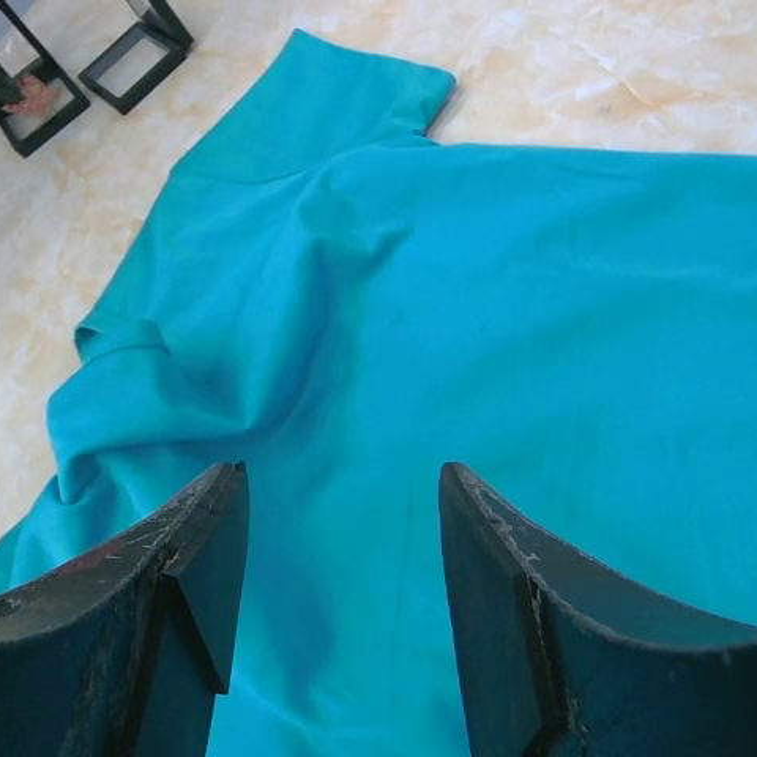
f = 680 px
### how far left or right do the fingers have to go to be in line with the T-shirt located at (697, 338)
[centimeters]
Right: 16.0 cm.

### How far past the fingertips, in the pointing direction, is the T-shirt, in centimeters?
13.4 cm.

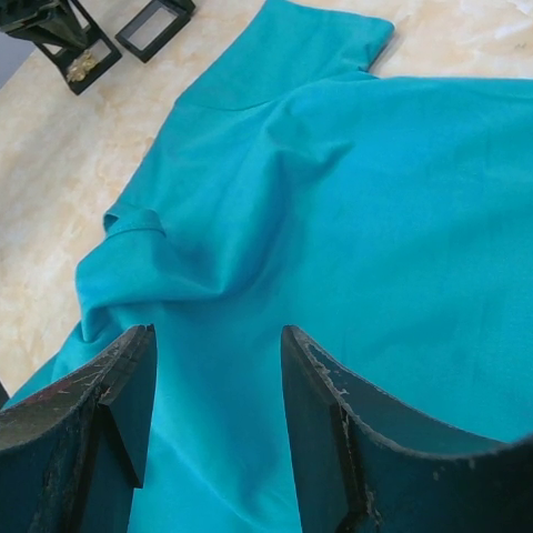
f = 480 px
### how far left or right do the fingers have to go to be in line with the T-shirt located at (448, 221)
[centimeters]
Right: 14.0 cm.

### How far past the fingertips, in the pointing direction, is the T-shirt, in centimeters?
13.2 cm.

